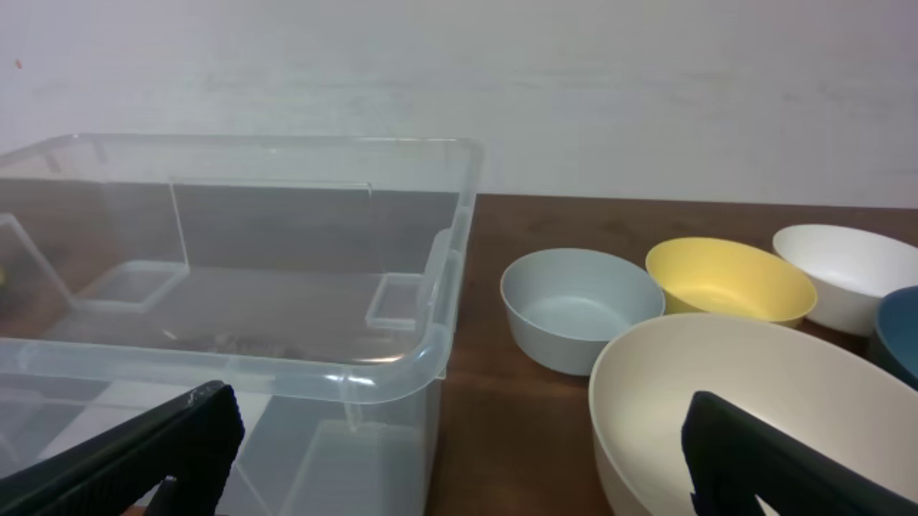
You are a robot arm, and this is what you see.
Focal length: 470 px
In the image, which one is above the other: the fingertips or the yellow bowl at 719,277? In the image, the yellow bowl at 719,277 is above the fingertips.
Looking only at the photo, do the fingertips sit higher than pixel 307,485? Yes.
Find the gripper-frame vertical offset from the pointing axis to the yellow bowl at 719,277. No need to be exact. Go 114 millimetres down.
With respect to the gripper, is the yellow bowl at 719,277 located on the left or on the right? Right for the yellow bowl at 719,277.
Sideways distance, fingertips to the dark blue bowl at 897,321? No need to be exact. Something like 278 millimetres to the right.
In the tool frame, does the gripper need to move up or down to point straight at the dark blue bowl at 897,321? You'd move down.
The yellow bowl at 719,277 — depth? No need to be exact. Somewhere near 405 millimetres.
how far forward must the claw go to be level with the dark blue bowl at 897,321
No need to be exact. The dark blue bowl at 897,321: 178 millimetres.
